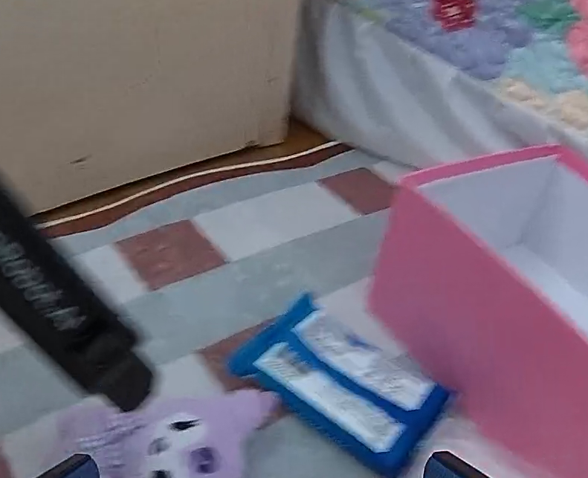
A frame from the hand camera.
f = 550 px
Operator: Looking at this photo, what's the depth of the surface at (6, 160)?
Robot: 0.396 m.
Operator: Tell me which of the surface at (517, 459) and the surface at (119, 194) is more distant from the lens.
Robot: The surface at (119, 194).
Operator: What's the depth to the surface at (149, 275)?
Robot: 0.398 m.
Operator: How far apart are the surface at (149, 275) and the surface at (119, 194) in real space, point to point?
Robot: 0.115 m.
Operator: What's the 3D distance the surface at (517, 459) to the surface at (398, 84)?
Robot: 0.383 m.
